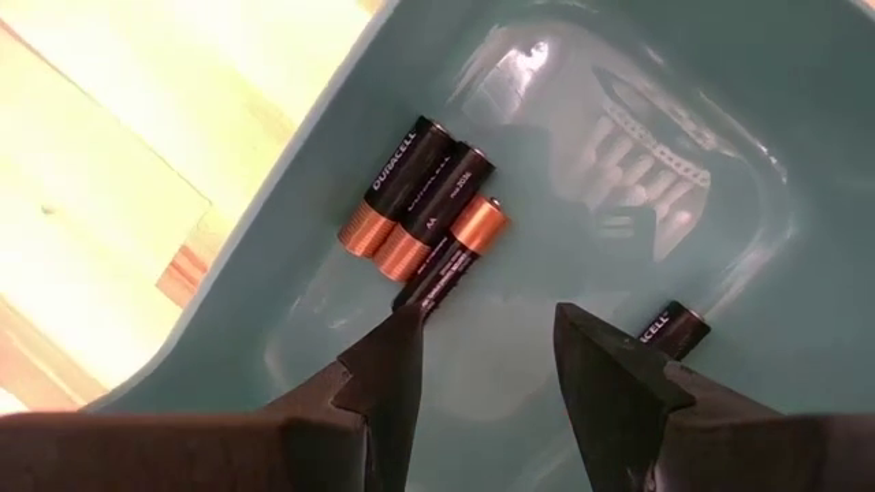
[request] After rotating the picture a whole turn, is the coppery battery @ (676, 332) on the left or right of the dark-and-copper cylindrical battery @ (481, 223)?
[reply] Right.
[request] For someone facing the camera, would it be right to tell them the coppery battery @ (676, 332) is on their right compared to the dark-and-copper cylindrical battery @ (481, 223)?
[reply] No.
